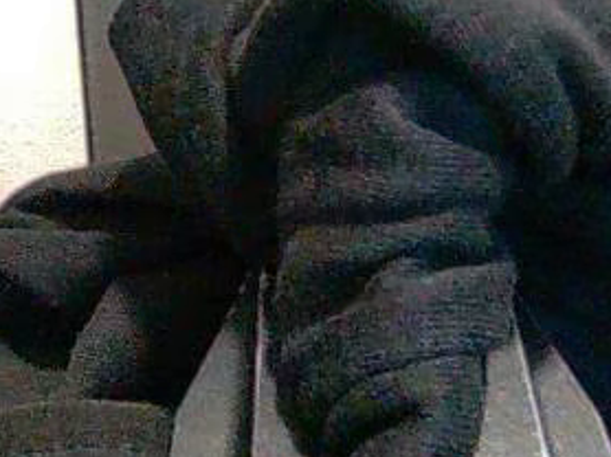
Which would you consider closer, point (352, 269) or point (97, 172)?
point (352, 269)

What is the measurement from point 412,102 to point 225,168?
2.2 cm

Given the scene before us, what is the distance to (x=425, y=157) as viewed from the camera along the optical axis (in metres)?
0.07

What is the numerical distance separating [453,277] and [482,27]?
1.9 cm

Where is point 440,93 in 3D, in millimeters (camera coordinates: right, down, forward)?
(10, -11, 70)

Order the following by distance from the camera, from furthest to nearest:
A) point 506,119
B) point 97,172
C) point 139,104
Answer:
point 97,172 → point 139,104 → point 506,119

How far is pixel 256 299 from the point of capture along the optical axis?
81 millimetres

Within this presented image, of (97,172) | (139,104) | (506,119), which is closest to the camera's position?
(506,119)

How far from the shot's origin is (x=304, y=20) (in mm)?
73

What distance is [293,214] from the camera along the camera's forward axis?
0.07 m

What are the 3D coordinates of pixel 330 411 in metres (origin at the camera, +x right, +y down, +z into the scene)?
(0.002, 0.013, 0.068)

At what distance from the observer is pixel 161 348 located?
112 millimetres

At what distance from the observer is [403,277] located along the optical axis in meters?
0.07

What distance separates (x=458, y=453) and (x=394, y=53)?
3.0cm

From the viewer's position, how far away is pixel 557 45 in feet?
0.23

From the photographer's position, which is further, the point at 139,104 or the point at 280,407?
the point at 139,104

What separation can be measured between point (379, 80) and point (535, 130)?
0.041 ft

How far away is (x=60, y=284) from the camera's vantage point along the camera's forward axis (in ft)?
0.39

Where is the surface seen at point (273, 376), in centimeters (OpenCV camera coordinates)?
(-0.3, 1.2, 7.3)

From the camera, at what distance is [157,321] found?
0.11 metres

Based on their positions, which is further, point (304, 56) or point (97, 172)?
point (97, 172)
